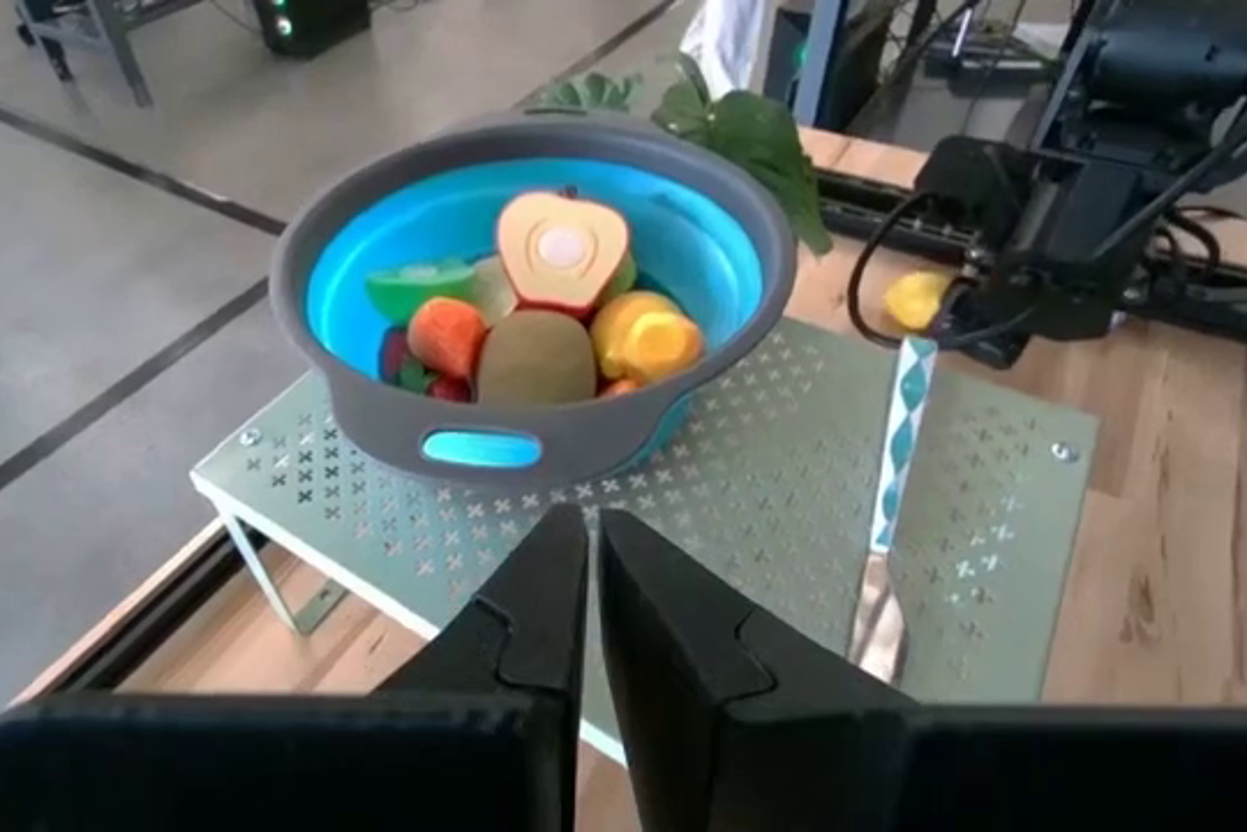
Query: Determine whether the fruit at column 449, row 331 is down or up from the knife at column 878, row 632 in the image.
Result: Up
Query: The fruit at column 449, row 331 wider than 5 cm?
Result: Nope
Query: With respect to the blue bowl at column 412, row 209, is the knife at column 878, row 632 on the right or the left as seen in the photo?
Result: Right
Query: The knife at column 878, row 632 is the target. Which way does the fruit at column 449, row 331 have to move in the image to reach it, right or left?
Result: Right
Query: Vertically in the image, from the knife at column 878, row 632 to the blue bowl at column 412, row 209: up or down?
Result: Up
